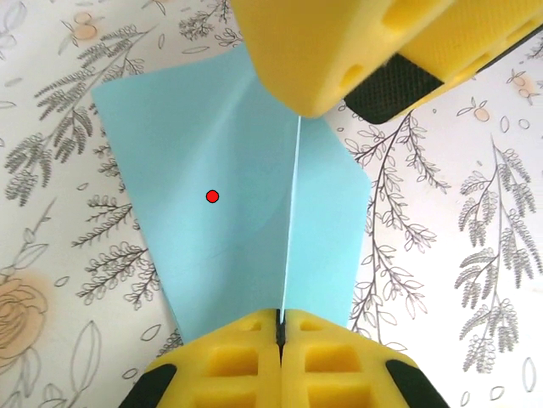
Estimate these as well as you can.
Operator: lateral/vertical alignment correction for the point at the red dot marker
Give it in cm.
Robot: Needs 2.7 centimetres left and 1.7 centimetres up to point at the point at the red dot marker.
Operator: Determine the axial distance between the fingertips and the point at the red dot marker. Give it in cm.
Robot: Still 5.2 centimetres.
